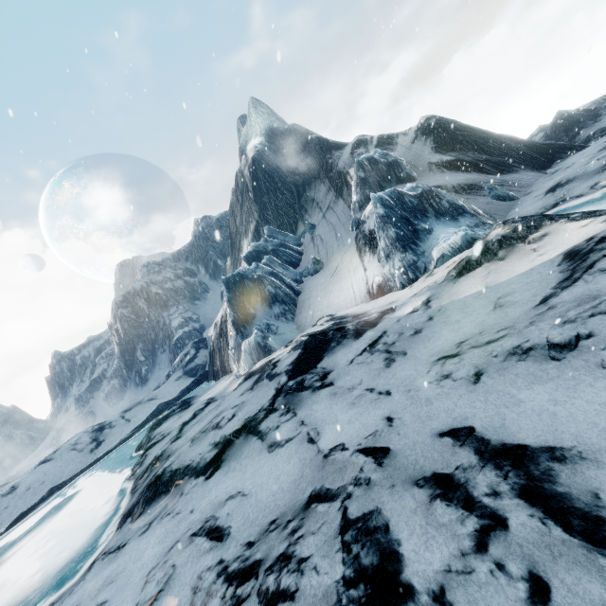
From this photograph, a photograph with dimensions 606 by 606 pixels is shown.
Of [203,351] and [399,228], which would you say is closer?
[399,228]

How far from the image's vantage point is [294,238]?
36812mm

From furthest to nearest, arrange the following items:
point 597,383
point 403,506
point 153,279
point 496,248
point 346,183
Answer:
1. point 153,279
2. point 346,183
3. point 496,248
4. point 597,383
5. point 403,506

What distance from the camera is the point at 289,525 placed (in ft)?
15.6

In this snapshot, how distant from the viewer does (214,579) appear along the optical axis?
185 inches

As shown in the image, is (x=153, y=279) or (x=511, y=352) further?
(x=153, y=279)

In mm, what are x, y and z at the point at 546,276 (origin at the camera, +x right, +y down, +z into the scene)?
(6296, -672, 7824)

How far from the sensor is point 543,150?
26.0 m

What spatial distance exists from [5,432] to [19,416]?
5837 millimetres

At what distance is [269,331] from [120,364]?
5379 cm

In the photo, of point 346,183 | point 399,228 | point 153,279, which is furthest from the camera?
point 153,279

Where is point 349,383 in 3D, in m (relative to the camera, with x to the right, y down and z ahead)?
(1.37, 2.36, 8.84)

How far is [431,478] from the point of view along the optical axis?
13.6ft

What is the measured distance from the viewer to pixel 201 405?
19953 millimetres

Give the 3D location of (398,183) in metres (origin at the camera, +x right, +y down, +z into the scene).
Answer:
(8.43, -10.61, 26.83)

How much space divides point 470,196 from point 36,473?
45918 mm

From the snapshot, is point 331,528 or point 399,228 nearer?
point 331,528

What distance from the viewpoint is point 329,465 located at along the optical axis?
5.77m

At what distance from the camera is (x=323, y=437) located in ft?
22.8

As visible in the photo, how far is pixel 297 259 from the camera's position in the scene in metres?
33.0

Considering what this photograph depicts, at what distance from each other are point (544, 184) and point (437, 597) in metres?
24.3

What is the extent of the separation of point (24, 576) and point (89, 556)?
551 centimetres

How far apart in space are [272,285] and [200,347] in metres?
25.5
